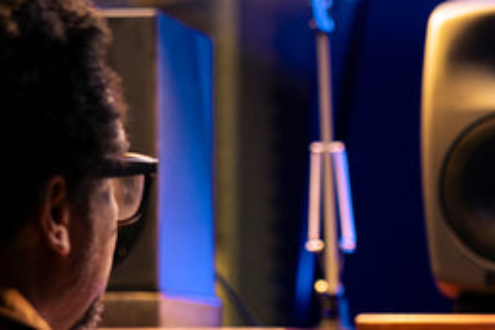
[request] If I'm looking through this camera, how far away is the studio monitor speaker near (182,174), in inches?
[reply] 108.0
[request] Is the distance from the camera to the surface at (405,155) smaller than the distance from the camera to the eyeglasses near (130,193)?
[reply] no
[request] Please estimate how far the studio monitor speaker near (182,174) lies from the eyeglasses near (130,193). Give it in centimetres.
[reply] 103.8
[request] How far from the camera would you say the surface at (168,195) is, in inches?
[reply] 105.1
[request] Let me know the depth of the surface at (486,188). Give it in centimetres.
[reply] 264.1
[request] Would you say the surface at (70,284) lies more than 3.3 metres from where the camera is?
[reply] no
